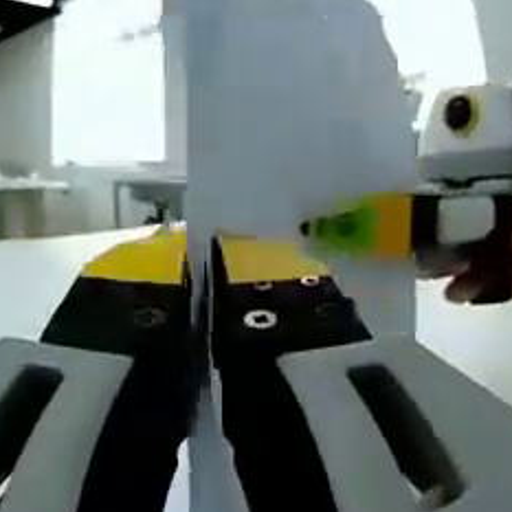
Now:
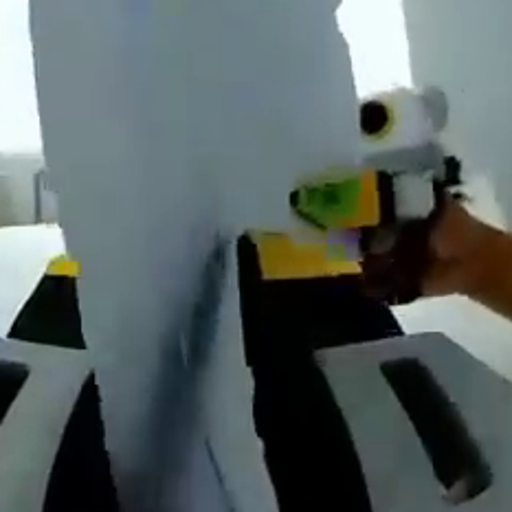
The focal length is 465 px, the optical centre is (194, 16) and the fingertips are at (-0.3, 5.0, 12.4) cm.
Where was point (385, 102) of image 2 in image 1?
[471, 97]
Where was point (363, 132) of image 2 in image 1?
[449, 129]
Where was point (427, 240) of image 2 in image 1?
[510, 241]
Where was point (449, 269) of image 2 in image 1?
out of view
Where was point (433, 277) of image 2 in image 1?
out of view
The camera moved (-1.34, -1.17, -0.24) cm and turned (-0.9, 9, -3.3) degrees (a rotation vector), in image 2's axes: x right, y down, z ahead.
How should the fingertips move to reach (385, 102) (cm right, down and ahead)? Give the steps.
Same point in image 1: (471, 97)
Lens distortion: too large to triangulate
Depth ≈ 29.4 cm
Right of the camera ≈ 13.0 cm
Down from the camera ≈ 5.8 cm
From the fingertips = (right, down, depth) - fingertips = (13.0, 5.8, 29.4) - (-0.3, 5.0, 12.4) = (13.3, 0.8, 17.0) cm
Between the fingers? no
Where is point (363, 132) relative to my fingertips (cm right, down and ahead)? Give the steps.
Same point in image 1: (449, 129)
Lens distortion: too large to triangulate
Depth ≈ 29.2 cm
Right of the camera ≈ 11.4 cm
Down from the camera ≈ 7.9 cm
From the fingertips = (right, down, depth) - fingertips = (11.4, 7.9, 29.2) - (-0.3, 5.0, 12.4) = (11.7, 2.9, 16.8) cm
Between the fingers? no
